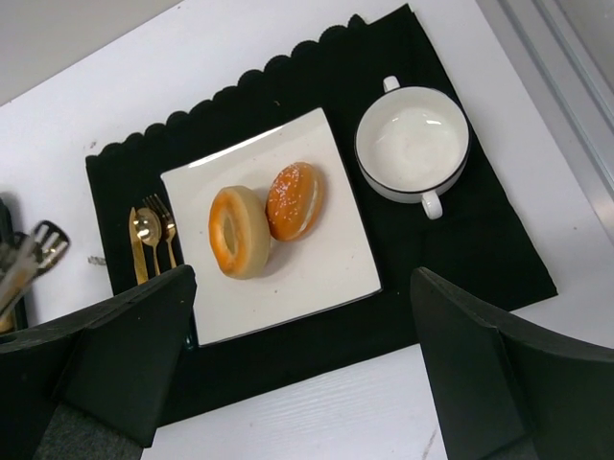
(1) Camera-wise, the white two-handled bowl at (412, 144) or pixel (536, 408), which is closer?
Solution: Should be pixel (536, 408).
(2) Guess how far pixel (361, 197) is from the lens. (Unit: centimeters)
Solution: Roughly 40.2 cm from the viewpoint.
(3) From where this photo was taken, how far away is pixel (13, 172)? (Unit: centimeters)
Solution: Close to 56.2 cm.
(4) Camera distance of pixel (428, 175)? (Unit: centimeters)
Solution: The depth is 38.3 cm.
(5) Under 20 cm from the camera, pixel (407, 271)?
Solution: Nope
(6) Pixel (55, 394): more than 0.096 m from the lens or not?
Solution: Nope
